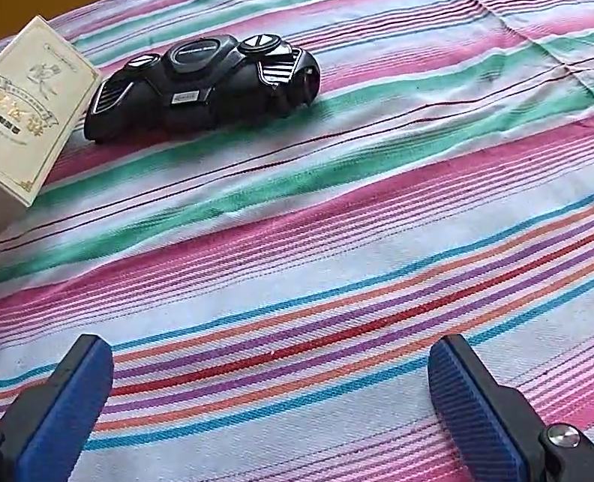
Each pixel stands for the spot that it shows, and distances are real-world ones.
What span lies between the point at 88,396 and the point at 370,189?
11.5cm

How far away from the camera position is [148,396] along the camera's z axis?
4.87 inches

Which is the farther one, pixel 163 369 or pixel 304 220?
pixel 304 220

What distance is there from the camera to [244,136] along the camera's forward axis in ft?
0.640

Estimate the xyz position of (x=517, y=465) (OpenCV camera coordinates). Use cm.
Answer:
(3.9, 4.0, 6.9)

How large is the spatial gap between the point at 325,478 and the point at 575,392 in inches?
2.78

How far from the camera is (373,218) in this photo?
0.510 feet

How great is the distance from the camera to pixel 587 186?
15.0 cm

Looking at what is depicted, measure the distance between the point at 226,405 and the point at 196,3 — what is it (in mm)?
294

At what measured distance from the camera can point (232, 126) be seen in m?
0.201

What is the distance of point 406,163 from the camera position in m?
0.170

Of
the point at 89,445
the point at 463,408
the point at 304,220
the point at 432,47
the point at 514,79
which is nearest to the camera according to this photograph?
the point at 463,408

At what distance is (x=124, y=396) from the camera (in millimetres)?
124

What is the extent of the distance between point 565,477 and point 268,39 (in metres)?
0.204

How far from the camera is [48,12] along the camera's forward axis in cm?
75.3

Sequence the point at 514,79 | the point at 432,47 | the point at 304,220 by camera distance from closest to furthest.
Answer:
1. the point at 304,220
2. the point at 514,79
3. the point at 432,47

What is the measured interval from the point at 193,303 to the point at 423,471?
8.5 cm

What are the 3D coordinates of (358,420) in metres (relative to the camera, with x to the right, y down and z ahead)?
(0.016, 0.046, 0.113)

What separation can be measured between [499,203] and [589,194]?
0.126 ft

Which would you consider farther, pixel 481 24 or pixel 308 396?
pixel 481 24

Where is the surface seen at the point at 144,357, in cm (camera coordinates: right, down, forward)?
(-4.6, 3.6, 13.2)

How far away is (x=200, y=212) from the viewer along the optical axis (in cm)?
16.9

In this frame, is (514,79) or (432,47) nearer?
(514,79)
